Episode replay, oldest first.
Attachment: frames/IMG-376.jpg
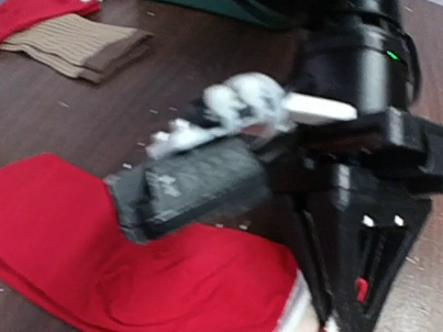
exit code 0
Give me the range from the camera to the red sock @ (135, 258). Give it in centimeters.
19.6 centimeters.
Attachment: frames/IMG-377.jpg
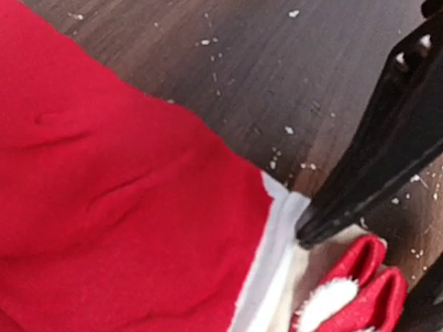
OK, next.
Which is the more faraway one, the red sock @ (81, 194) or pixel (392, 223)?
Pixel (392, 223).
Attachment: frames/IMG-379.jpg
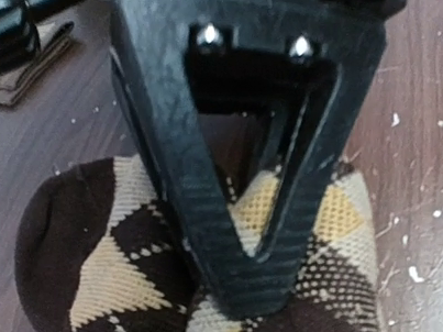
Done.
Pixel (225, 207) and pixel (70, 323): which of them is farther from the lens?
Pixel (70, 323).
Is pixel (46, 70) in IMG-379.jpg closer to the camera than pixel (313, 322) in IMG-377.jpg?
No.
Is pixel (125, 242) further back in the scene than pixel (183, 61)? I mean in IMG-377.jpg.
No.
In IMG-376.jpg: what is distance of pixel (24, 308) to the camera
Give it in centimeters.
18.4 centimeters.
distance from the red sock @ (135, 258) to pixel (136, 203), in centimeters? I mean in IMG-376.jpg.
9.4 centimeters.
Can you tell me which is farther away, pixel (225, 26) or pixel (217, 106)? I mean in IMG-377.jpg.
Pixel (225, 26).
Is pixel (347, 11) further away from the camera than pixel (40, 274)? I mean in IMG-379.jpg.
No.
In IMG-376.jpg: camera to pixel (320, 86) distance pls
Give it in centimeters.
15.8 centimeters.
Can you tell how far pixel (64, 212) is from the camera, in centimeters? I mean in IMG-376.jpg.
21.3 centimeters.
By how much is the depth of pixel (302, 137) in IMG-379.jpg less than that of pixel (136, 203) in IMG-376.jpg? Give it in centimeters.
2.9 centimeters.
